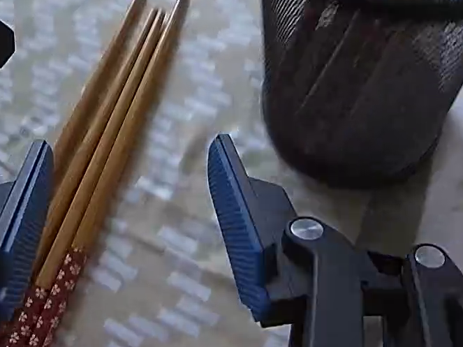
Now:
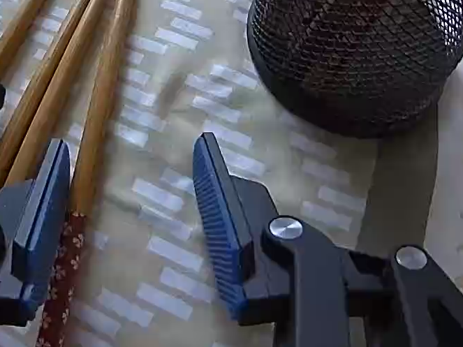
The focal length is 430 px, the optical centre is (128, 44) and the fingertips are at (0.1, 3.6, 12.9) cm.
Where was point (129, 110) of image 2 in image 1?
[158, 169]
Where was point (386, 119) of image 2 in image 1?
[380, 170]
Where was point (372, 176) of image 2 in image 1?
[360, 225]
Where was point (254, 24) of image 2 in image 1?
[263, 93]
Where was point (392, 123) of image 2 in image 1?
[386, 175]
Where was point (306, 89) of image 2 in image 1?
[308, 146]
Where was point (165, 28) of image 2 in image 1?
[191, 97]
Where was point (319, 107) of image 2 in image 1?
[319, 163]
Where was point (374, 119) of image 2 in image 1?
[369, 172]
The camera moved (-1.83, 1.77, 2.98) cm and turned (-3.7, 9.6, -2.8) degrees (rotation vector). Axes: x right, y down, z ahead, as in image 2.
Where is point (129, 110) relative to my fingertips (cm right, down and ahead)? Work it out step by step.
In image 1: (158, 169)
Lens distortion: small
With the camera's turn undone = (158, 169) rotated by (3.7, -9.6, 2.8) degrees = (80, 139)
Parallax in x = 80 - 129 = -49 px
Pixels from centre = 80 - 128 = -48 px
Depth = (focal length × move right - pixels from centre × move ahead) / parallax = (430 × (-1.83) - (-48) × 2.98) / (-49) = (-786.9 - (-143.04)) / (-49) = -643.86 / (-49) = 13.1 cm
Right of the camera = (x - centre x) × depth / focal length = (129 - 128) × 13.1 / 430 = 0.0 cm
Down from the camera = (y - centre y) × depth / focal length = (110 - 44) × 13.1 / 430 = 2.0 cm
Offset = (right, down, depth) - fingertips = (0.0, 2.0, 13.1) - (0.1, 3.6, 12.9) = (-0.1, -1.6, 0.2) cm
Between the fingers? maybe
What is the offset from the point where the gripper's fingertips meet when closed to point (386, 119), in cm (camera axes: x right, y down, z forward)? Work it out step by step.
In image 1: (380, 170)
Lens distortion: large, but it has little effect on this depth
With the camera's turn undone = (380, 170) rotated by (3.7, -9.6, 2.8) degrees = (283, 141)
Parallax in x = 283 - 386 = -103 px
Pixels from centre = 283 - 128 = 155 px
Depth = (focal length × move right - pixels from centre × move ahead) / parallax = (430 × (-1.83) - 155 × 2.98) / (-103) = (-786.9 - 461.9) / (-103) = -1248.8 / (-103) = 12.1 cm
Right of the camera ≈ 8.5 cm
Down from the camera ≈ 2.4 cm
Offset = (right, down, depth) - fingertips = (8.5, 2.4, 12.1) - (0.1, 3.6, 12.9) = (8.4, -1.2, -0.8) cm
Between the fingers? no
